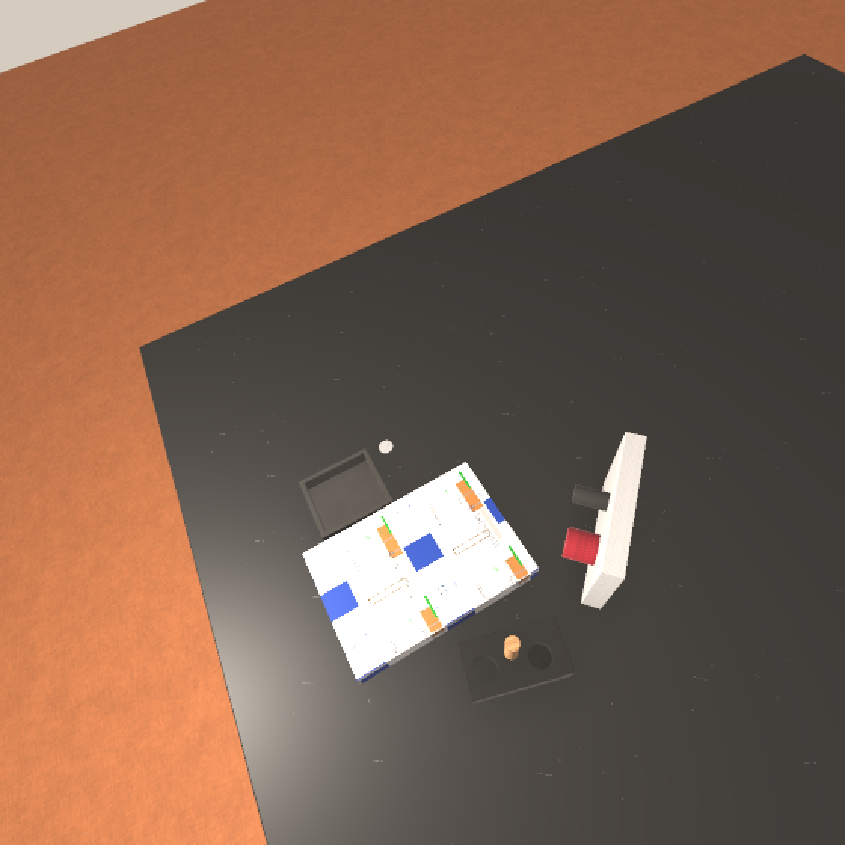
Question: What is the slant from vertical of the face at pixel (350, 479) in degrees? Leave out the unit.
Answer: 89

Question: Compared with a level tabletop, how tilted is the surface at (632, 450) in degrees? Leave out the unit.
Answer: 0

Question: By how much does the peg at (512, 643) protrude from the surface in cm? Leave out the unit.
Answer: 6

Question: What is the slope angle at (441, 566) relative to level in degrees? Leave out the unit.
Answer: 0

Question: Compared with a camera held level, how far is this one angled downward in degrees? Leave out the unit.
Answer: 58

